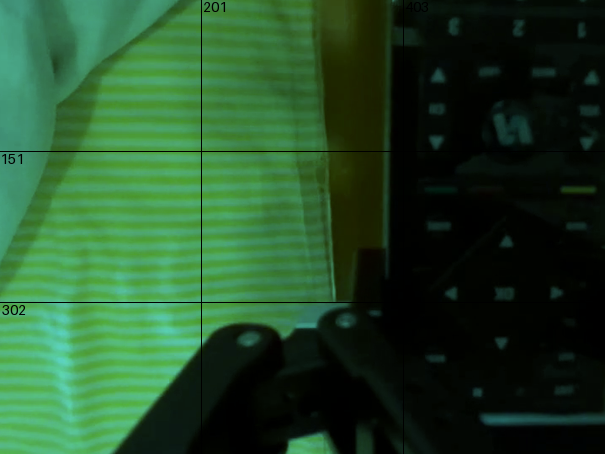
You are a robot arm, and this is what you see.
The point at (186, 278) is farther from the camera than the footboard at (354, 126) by 11.2 centimeters.
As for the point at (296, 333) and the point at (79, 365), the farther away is the point at (79, 365).
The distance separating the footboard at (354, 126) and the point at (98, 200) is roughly 16.8 centimeters.
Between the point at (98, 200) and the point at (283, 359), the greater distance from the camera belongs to the point at (98, 200).
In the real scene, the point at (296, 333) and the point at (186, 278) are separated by 24.0 centimeters, point to point.
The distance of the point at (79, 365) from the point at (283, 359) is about 28.3 centimeters.
